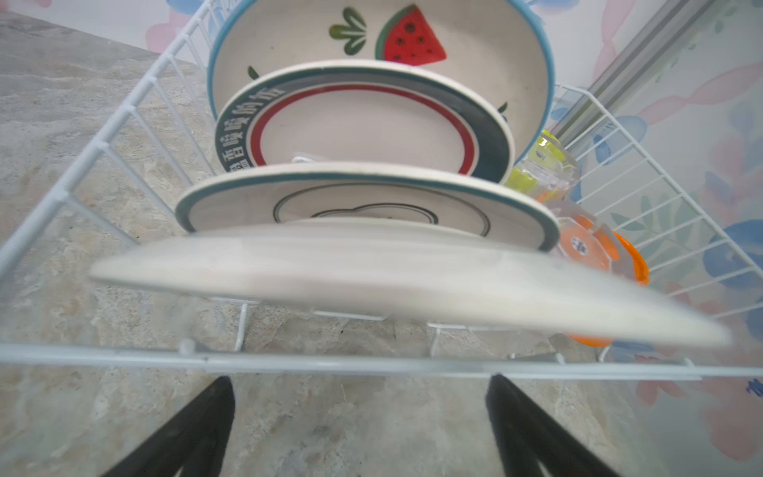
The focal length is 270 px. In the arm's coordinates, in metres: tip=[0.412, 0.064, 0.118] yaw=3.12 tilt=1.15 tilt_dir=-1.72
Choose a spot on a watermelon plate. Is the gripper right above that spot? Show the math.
Watermelon plate: pixel (372, 33)
Spot straight below the gripper: (313, 425)
Gap right in the picture ≈ -0.009 m (measured parallel to the ground, though from here the point appears right of the landing spot)
Gap up in the picture ≈ 0.138 m
Picture right, in the arm's axes = (cos(yaw), sin(yaw)) = (cos(3.12), sin(3.12)) = (-1.000, 0.022)
Picture up, in the arm's axes = (-sin(yaw), cos(yaw)) = (-0.022, -1.000)
Move = gap right · picture right + gap up · picture up = -0.009 · (-1.000, 0.022) + 0.138 · (-0.022, -1.000) = (0.006, -0.138) m
New position = tip + move = (0.412, 0.064) + (0.006, -0.138) = (0.418, -0.074) m
Distance to move = √(0.006² + (-0.138)²) = 0.138 m
Lined up (within 0.02 m)? 0.138 ≥ 0.02, so no
